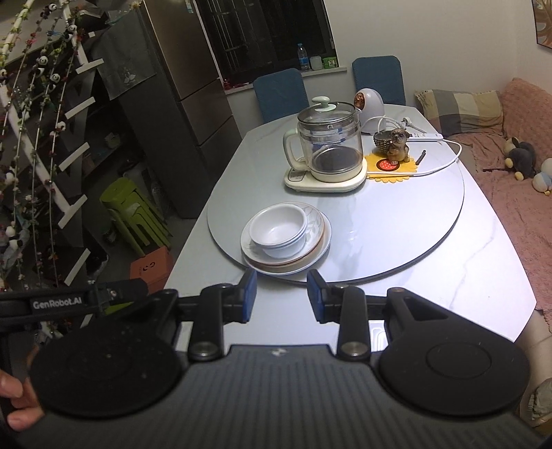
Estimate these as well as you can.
estimated depth of the yellow mat located at <407, 167>: 2.3ft
the spot at pixel <312, 9> vs the spot at pixel <365, 94> farther: the spot at pixel <312, 9>
the spot at pixel <93, 177> range from camera: 6.8ft
distance from the spot at pixel <365, 94> to the yellow mat located at <407, 167>: 1.1ft
the spot at pixel <132, 250> range from camera: 6.4ft
the spot at pixel <151, 96> camera distance: 4.8ft
